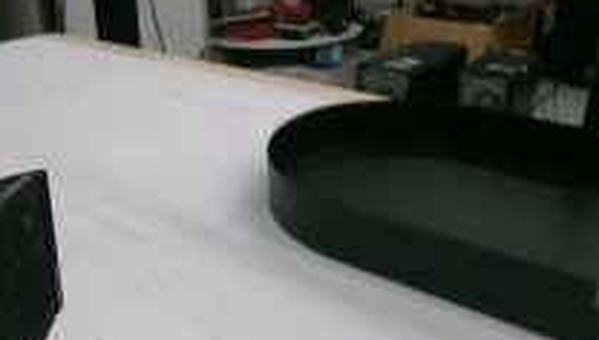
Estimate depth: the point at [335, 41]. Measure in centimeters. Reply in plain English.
From where the picture was taken, the point at [335, 41] is about 305.3 cm away.
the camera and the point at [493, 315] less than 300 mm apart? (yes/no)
Yes
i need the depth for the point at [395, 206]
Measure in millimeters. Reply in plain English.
The camera sees the point at [395, 206] at a depth of 334 mm.
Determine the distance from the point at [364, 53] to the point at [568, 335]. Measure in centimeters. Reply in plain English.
distance from the point at [364, 53] to the point at [568, 335] is roughly 307.7 cm
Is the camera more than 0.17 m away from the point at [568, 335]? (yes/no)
Yes
